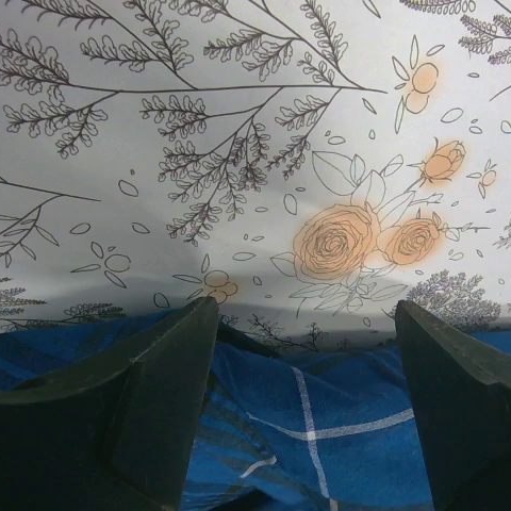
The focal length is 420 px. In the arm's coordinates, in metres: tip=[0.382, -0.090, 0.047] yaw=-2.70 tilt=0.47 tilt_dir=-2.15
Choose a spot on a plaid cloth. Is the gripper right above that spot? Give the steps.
Plaid cloth: at (313, 430)
Spot straight below the gripper: (276, 262)
Offset right in the picture ≈ -0.007 m, after correcting for the viewing angle (in raw pixels, the point is right of the landing spot)
Offset up in the picture ≈ -0.038 m
Picture right, in the arm's axes = (cos(yaw), sin(yaw)) = (cos(-2.70), sin(-2.70)) = (-0.904, -0.427)
Picture up, in the arm's axes = (-sin(yaw), cos(yaw)) = (0.427, -0.904)
Move = offset right × picture right + offset up × picture up = -0.007 × (-0.904, -0.427) + (-0.038) × (0.427, -0.904) = (-0.010, 0.037) m
New position = tip + move = (0.382, -0.090) + (-0.010, 0.037) = (0.372, -0.053) m
Distance to move = √((-0.010)² + 0.037²) = 0.038 m
Lined up (within 0.02 m)? 0.038 ≥ 0.02, so no
